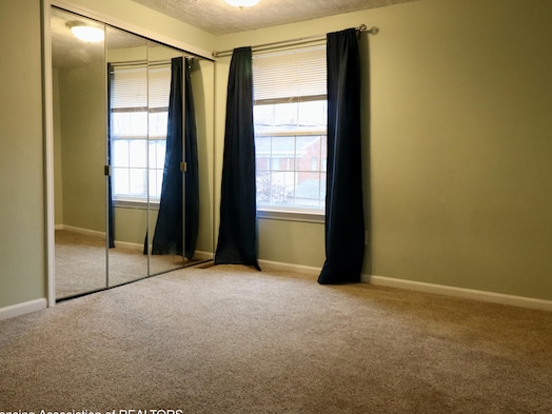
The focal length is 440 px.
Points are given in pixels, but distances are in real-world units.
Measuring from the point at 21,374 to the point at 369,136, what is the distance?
312 centimetres

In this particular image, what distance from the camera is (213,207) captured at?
15.5 feet

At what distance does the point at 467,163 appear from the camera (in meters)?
3.59

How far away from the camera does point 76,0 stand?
3.17 metres

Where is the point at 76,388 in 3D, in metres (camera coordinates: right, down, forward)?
(-0.92, 0.83, 1.99)

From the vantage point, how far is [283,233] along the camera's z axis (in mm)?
4411

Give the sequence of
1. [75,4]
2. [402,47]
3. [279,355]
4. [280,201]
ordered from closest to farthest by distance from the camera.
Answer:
[279,355] → [75,4] → [402,47] → [280,201]

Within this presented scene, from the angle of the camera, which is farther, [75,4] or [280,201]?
[280,201]

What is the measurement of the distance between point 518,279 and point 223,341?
91.8 inches

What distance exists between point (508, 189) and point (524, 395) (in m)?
1.80

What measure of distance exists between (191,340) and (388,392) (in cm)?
113

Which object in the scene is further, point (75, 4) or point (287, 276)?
point (287, 276)

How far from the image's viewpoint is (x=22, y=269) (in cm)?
292

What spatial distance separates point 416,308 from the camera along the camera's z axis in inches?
132

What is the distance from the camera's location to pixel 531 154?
133 inches

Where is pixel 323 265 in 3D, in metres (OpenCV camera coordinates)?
(0.43, 0.53, 4.01)

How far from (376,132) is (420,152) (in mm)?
414

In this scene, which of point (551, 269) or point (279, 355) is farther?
point (551, 269)

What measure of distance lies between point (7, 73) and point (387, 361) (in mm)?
2883

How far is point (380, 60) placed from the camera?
12.7 ft

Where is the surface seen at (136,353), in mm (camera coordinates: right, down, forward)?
(-760, 797, 2373)

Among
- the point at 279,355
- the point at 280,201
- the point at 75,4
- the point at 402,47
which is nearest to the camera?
the point at 279,355

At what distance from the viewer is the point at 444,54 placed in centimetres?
363
